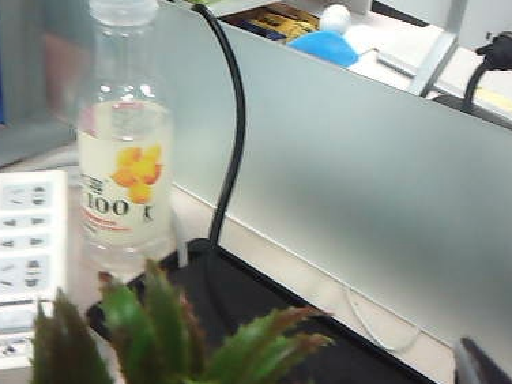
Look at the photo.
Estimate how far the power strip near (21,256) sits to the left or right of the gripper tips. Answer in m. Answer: Best guess: 0.153 meters to the left.
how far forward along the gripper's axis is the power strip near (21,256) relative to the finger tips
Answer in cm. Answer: Around 21.7 centimeters to go.
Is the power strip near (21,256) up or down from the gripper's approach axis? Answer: Move the gripper down.
